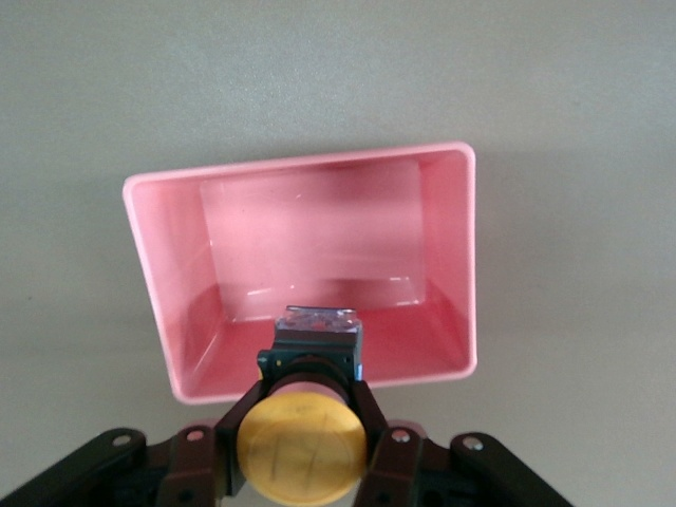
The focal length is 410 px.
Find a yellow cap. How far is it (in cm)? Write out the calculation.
Location: (301, 440)
Edges: (238, 449), (365, 449)
Apparent size = 365 - 238 = 127 px
Actual size ≈ 3.6 cm
Distance = focal length × actual size / apparent size = 410 × 3.6 / 127 = 11.6 cm
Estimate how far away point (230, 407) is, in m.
0.135
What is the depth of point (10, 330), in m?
0.255
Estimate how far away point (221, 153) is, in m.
0.230
